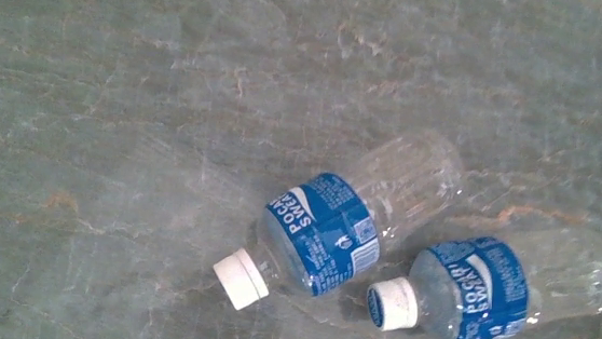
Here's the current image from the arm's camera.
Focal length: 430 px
**Tell me how long the bottle @ (324, 231) is, end to end.**
15.7 cm

**What would you say the width of the white cap @ (237, 272) is?**
2.0 cm

**Calculate the distance from the white cap @ (237, 272) to the bottle @ (324, 231).**
5.2 cm

**length the white cap @ (237, 272) please**
3.0 cm

**Need depth of the bottle @ (324, 231) from the camera.**
22.8 cm

